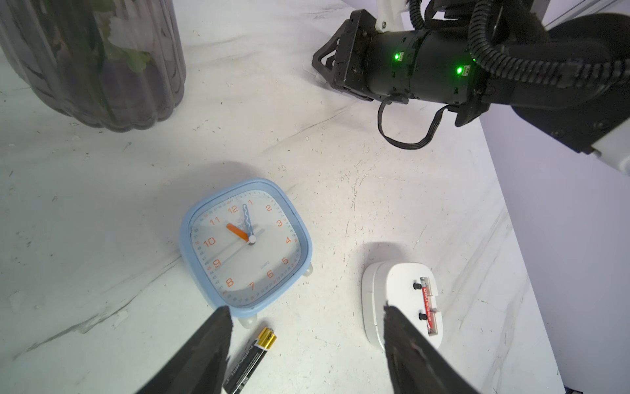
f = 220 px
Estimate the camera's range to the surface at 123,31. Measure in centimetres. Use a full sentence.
Looking through the camera, the surface at 123,31 is about 12.5 cm away.
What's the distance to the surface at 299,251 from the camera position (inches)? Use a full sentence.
The surface at 299,251 is at a depth of 7.8 in.
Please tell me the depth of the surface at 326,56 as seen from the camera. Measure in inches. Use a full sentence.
The surface at 326,56 has a depth from the camera of 11.7 in.
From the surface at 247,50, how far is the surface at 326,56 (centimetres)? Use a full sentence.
The 3D distance between the surface at 247,50 and the surface at 326,56 comes to 10.4 cm.
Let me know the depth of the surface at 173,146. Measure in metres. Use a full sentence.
Along the camera's viewing axis, the surface at 173,146 is 0.203 m out.
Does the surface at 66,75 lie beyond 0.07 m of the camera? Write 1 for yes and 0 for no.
1
